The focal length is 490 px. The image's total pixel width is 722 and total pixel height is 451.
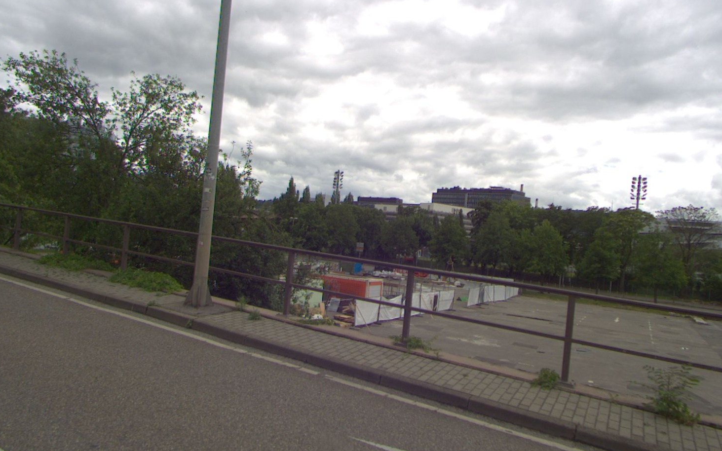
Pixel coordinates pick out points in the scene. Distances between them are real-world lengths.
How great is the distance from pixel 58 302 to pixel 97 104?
267 inches

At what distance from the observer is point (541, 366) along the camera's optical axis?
84.5 ft

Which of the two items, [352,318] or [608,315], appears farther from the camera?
[608,315]

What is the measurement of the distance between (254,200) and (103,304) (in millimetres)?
3560

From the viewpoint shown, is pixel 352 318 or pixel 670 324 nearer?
pixel 352 318

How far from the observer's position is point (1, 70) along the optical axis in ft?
41.1

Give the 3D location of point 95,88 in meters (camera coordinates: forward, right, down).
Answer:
(12.54, -6.64, -3.28)

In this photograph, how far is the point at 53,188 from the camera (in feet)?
46.2

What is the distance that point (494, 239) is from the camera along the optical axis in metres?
78.1

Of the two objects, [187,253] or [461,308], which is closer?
[187,253]

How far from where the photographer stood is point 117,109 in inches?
560

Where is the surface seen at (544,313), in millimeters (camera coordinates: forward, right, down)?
(50993, 19615, 9010)

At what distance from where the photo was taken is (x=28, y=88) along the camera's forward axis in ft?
40.3

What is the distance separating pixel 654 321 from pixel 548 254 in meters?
22.2

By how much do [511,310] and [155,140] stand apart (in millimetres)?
44903

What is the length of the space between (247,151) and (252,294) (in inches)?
148

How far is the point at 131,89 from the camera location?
45.0 feet

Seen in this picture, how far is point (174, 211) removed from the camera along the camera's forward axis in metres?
10.3

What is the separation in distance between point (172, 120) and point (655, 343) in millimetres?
39216

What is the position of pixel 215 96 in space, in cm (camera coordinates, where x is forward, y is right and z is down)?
(757, -220, -188)

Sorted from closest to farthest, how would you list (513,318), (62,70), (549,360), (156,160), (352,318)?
(156,160)
(62,70)
(549,360)
(352,318)
(513,318)

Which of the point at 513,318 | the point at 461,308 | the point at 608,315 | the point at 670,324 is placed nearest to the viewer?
the point at 513,318

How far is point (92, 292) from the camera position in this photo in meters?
8.08
